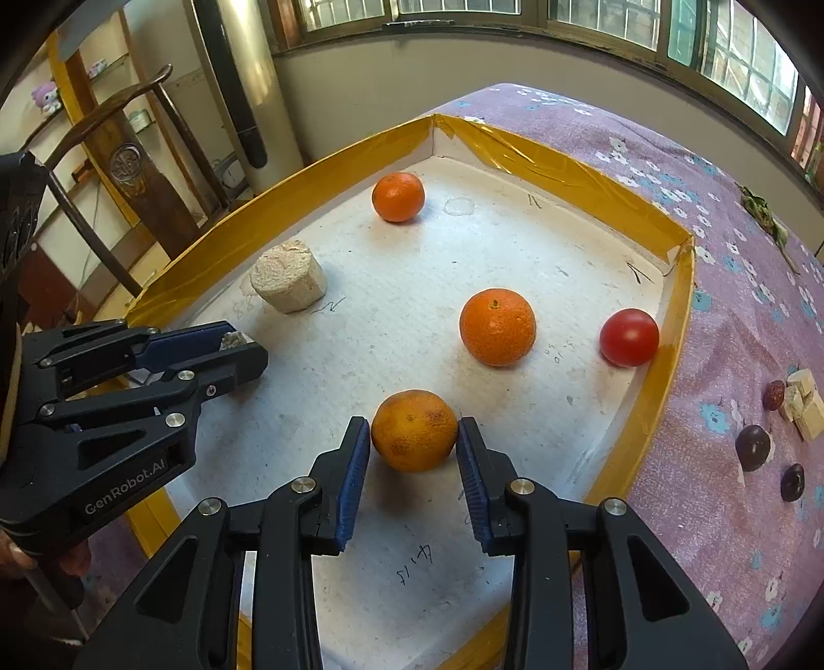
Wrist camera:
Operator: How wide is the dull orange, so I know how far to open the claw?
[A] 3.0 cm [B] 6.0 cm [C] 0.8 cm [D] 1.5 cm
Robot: A
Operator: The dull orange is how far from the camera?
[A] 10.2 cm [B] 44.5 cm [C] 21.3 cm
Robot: A
